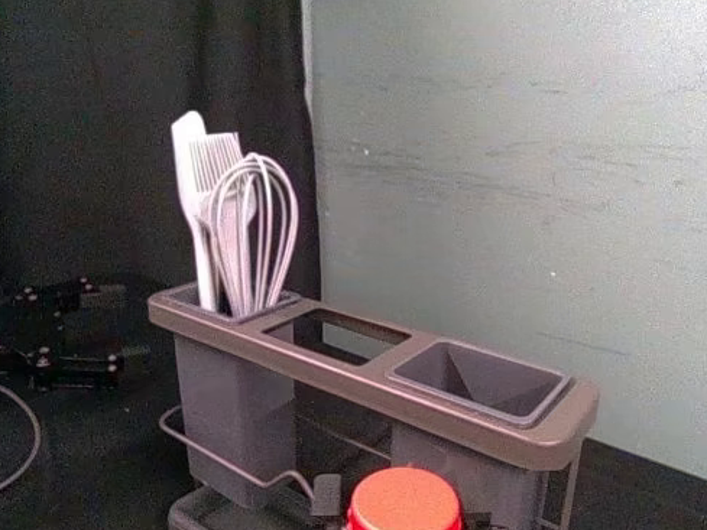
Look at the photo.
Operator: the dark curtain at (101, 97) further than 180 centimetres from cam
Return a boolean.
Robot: false
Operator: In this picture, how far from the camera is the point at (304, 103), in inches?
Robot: 37 inches
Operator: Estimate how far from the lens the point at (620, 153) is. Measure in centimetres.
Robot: 68 centimetres
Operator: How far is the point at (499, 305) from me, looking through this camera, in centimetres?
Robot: 84 centimetres
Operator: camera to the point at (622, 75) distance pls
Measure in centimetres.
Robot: 67 centimetres
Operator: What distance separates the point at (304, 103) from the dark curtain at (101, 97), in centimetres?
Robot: 31 centimetres
